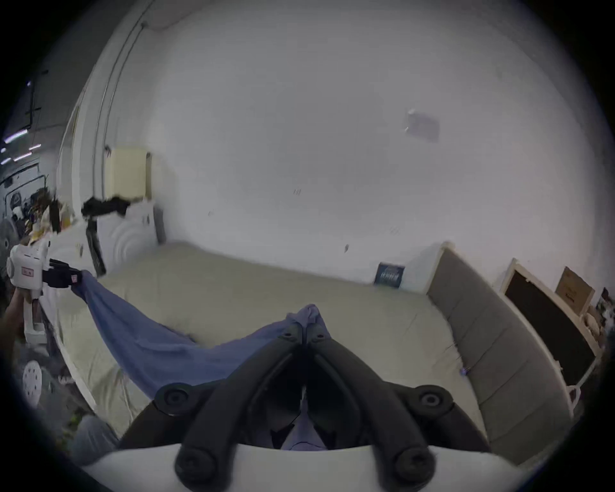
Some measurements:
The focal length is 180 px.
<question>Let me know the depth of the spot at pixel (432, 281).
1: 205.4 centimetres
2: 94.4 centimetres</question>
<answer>2</answer>
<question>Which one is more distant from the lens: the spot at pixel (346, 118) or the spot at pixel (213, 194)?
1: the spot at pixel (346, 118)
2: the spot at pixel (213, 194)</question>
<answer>2</answer>
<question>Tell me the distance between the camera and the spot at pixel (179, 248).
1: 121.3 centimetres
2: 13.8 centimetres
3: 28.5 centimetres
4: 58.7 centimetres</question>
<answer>1</answer>
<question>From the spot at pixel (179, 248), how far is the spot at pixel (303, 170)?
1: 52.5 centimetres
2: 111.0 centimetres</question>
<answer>2</answer>
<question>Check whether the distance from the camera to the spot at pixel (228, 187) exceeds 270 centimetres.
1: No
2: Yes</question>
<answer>1</answer>
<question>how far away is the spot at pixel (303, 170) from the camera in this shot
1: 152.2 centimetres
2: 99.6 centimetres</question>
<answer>2</answer>
